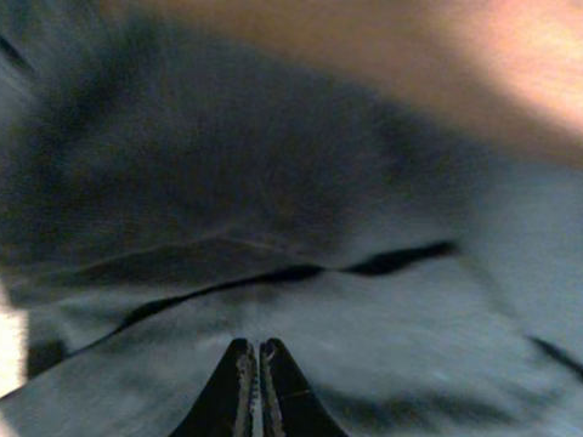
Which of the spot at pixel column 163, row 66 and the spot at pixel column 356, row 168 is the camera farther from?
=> The spot at pixel column 356, row 168
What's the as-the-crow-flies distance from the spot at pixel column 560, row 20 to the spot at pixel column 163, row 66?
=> 10.3 centimetres
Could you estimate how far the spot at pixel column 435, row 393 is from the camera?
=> 14.8 centimetres
